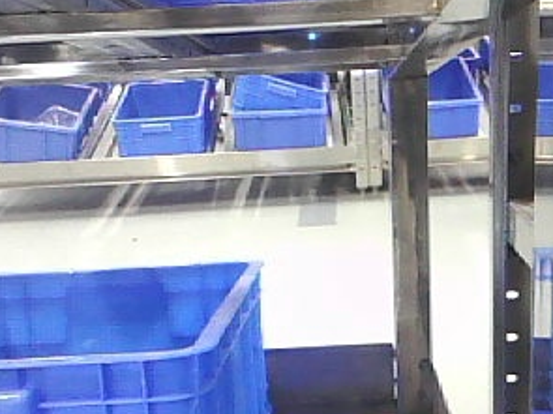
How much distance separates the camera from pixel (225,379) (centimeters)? It's about 64.5 cm away.
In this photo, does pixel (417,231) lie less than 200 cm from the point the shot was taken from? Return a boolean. true
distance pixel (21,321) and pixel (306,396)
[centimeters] Roughly 30.1 cm.
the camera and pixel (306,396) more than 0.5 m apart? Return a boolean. true
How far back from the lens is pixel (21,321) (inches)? Somewhere near 37.7 in.
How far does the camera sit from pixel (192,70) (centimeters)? Approximately 94.0 cm.
